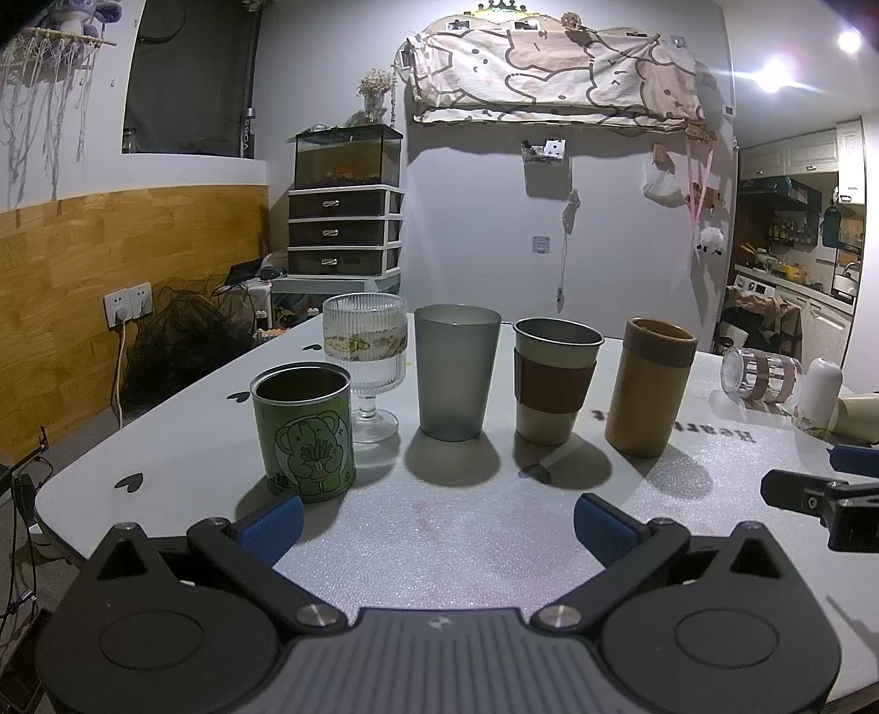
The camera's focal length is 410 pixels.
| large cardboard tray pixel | No large cardboard tray in view. |
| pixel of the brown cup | <651, 385> |
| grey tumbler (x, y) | <455, 371> |
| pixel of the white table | <451, 528> |
